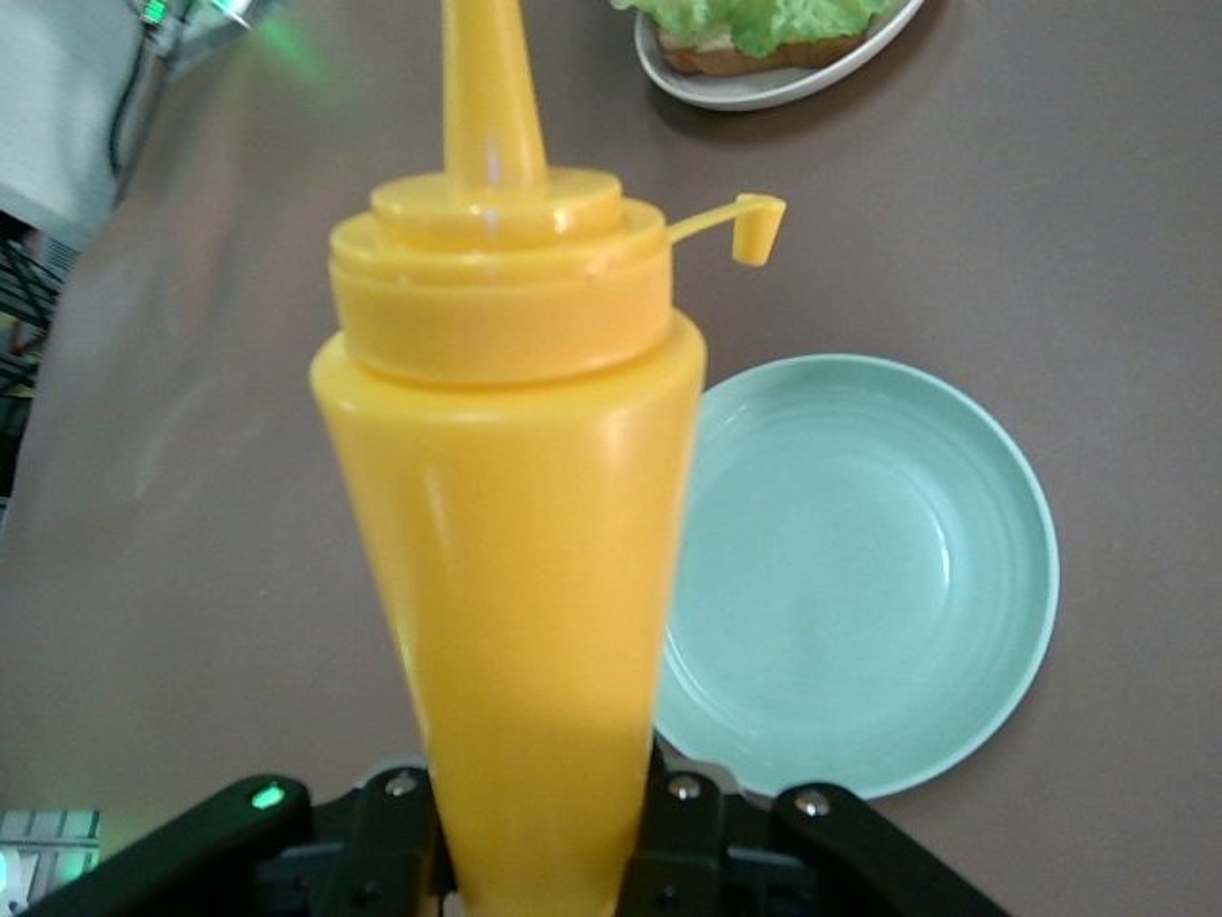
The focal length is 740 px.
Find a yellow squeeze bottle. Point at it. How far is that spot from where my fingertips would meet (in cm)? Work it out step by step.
Where the fingertips would meet: pixel (567, 731), depth ≈ 16.4 cm
Yellow squeeze bottle: pixel (510, 373), depth ≈ 6.5 cm
Ahead = object depth - fingertip depth = 6.5 - 16.4 = -9.9 cm
Right of the fingertips ≈ 0.2 cm
Down from the fingertips ≈ -6.8 cm
Total distance = √(ahead² + right² + down²) = √((-9.9)² + 0.2² + (-6.8)²) = 12.0 cm
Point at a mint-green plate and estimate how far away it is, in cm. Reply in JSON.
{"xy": [863, 612], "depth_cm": 32.6}
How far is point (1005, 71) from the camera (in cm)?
39.1
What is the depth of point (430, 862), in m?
0.103
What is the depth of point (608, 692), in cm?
8.7
